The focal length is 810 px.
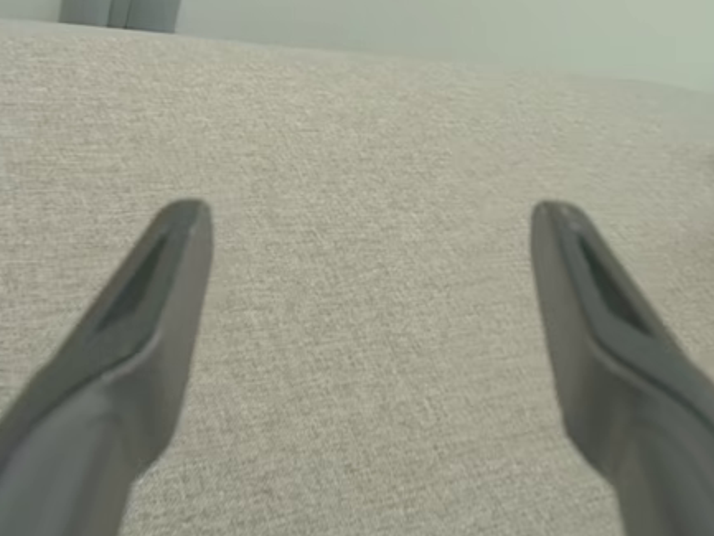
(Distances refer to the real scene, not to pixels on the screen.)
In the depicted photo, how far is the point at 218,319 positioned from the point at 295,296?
1.14 inches

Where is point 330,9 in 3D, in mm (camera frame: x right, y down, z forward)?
(-25, -257, 775)

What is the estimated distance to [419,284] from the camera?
0.926 ft

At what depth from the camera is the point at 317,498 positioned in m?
0.209

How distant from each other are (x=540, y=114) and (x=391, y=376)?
0.237m

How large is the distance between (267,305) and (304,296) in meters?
0.014

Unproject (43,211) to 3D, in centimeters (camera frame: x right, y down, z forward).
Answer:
(-9.6, -1.7, 24.4)

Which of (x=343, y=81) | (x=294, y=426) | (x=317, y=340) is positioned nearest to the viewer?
(x=294, y=426)

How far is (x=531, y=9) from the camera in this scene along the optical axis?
0.898 meters

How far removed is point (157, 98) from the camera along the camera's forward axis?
1.045 feet

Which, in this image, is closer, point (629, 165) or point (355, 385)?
point (355, 385)

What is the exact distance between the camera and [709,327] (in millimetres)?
331

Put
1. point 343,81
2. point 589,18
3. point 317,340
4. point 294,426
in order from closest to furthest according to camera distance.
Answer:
point 294,426 → point 317,340 → point 343,81 → point 589,18

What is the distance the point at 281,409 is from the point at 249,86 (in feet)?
0.581

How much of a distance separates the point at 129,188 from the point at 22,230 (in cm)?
4.1

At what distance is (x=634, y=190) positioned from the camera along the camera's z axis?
397 millimetres

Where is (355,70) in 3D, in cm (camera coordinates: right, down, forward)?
(0.0, -10.1, 40.2)

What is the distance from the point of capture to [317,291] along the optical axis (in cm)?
26.1

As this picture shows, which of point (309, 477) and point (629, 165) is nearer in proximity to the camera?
point (309, 477)

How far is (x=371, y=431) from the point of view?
0.754ft

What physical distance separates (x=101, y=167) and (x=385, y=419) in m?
0.127

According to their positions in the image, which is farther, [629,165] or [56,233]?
[629,165]

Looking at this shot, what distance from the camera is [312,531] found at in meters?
0.202
